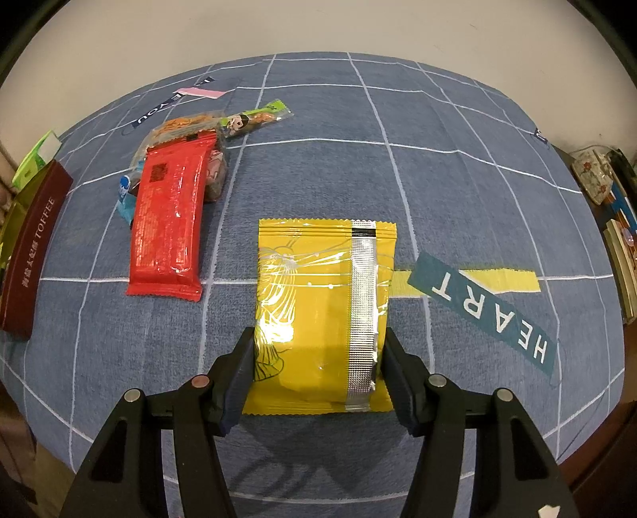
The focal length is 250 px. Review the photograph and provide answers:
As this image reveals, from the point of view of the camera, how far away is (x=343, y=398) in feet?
0.327

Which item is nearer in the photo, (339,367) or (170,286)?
(339,367)

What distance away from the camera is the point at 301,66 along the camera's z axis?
0.878ft

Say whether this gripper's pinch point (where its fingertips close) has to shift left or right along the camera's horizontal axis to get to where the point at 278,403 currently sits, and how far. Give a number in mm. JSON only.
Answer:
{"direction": "left", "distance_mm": 19}

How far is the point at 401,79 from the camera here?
256 mm

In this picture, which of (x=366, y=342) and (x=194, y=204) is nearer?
(x=366, y=342)

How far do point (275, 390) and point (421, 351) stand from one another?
0.257 ft

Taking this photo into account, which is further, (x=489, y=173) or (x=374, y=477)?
(x=489, y=173)

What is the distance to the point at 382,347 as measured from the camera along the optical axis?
10.2 centimetres

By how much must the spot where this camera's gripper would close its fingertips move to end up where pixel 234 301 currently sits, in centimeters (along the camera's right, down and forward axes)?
(-4.8, -1.9, 0.3)

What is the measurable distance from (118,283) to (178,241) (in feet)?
0.224

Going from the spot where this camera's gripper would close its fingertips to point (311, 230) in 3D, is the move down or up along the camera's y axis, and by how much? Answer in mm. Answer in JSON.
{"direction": "up", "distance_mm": 57}

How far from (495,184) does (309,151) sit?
0.174 meters

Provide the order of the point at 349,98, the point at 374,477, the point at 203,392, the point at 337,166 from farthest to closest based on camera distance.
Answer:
the point at 349,98, the point at 337,166, the point at 374,477, the point at 203,392

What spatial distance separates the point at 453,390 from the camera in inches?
2.65

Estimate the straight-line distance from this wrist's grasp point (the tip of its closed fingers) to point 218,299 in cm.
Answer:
6.1

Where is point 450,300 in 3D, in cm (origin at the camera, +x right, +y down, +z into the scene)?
(8.0, 1.8, 13.1)

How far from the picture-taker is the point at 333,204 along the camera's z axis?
15.9cm

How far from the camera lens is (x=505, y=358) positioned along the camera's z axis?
113 millimetres

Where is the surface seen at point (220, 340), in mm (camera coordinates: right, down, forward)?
(-53, 38, 123)

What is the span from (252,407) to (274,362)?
0.089 ft

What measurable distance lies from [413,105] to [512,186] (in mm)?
145

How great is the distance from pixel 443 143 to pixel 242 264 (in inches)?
8.42

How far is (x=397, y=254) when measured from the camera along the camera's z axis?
0.144 meters

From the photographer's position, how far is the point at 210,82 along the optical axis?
0.260 meters

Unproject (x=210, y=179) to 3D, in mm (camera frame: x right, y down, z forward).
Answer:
(-72, -61, 146)

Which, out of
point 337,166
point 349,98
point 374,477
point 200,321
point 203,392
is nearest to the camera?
point 203,392
